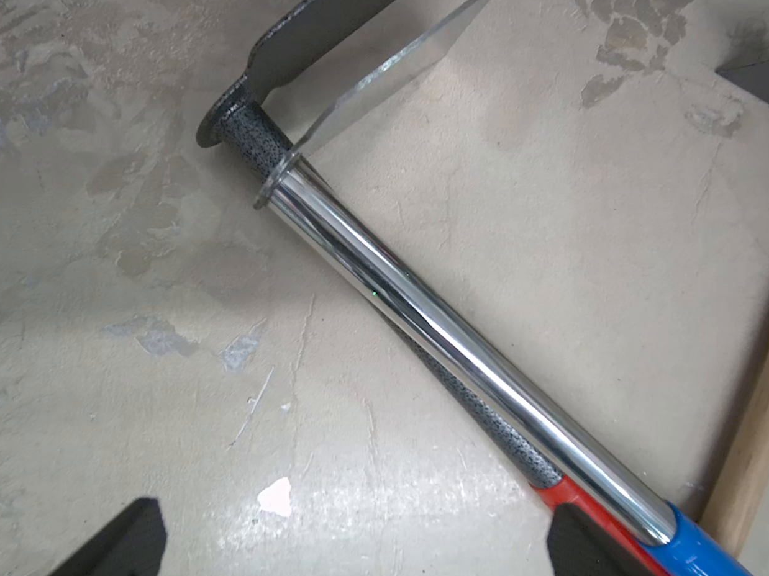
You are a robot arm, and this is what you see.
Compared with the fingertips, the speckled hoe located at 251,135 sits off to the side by 5 centimeters left.
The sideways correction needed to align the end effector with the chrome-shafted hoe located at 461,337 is 4 centimeters right.
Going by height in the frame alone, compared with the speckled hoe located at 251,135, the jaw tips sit lower.
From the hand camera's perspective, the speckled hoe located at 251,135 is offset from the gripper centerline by 6 centimeters up.
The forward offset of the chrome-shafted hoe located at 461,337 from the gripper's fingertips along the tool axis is 8 centimeters.
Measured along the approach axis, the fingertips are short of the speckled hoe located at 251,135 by 12 centimeters.
